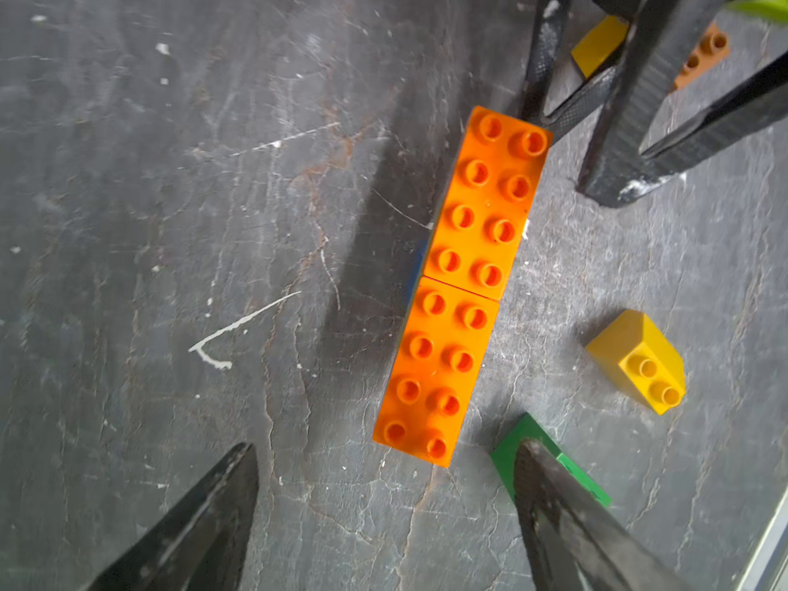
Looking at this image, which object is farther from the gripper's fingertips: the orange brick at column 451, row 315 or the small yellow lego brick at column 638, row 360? the small yellow lego brick
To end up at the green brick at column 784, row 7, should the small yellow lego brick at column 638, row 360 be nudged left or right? right
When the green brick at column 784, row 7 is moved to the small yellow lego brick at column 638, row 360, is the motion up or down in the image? down
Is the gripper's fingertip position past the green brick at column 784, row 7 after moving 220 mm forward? yes
